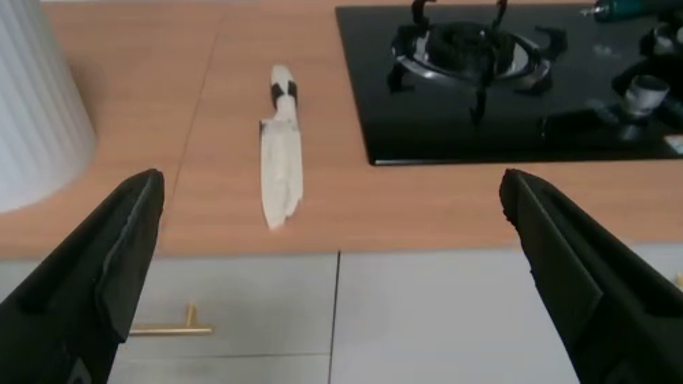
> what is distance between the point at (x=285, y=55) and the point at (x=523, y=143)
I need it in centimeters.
approximately 33.8 cm
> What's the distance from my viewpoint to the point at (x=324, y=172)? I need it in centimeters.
approximately 46.3 cm
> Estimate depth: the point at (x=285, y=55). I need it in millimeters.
approximately 640 mm
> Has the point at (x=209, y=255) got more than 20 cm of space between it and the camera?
yep
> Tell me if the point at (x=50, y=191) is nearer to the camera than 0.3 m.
nope
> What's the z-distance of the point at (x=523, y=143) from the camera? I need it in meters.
approximately 0.515 m
